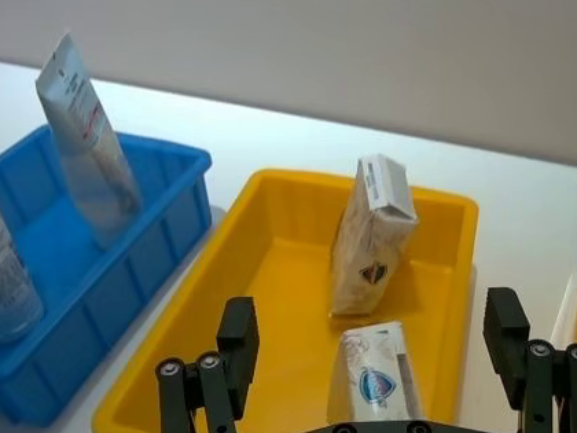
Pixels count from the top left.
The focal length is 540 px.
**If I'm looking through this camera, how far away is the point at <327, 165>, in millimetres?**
559 mm.

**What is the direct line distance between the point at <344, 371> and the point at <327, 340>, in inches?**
5.4 in.

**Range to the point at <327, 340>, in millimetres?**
396 mm.

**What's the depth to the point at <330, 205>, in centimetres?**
43.3 cm.

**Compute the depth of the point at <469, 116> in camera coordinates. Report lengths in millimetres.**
561 mm.

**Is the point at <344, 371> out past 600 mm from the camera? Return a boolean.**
False

